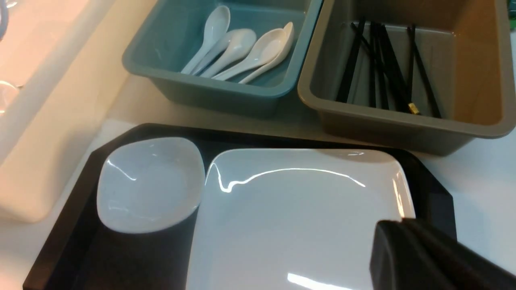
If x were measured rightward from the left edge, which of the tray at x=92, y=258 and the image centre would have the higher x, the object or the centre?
the centre

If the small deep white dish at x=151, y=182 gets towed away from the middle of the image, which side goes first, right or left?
left

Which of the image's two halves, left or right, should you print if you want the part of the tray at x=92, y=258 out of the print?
right

